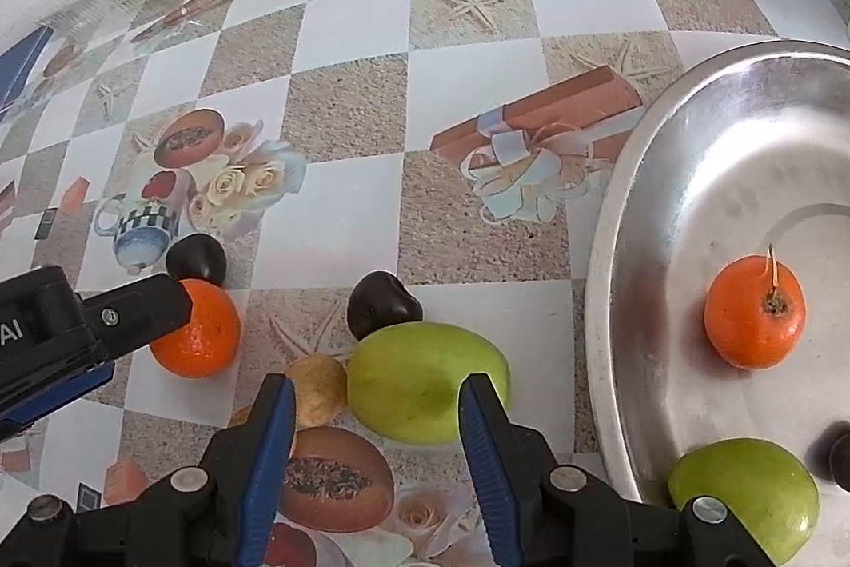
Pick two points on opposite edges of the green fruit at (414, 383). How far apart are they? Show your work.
Actual span ≈ 5.0 cm
Edges: (347, 383), (510, 383)
Span in the image = 510 - 347 = 163 px
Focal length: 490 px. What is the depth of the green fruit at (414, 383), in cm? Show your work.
Depth = focal length · actual span / span in the image = 490 · 5.0 / 163 = 15.0 cm
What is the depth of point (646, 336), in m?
0.141
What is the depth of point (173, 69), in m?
0.301
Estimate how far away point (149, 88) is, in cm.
30.3
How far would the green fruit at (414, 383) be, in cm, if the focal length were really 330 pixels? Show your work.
Depth = focal length · actual span / span in the image = 330 · 5.0 / 163 = 10.1 cm
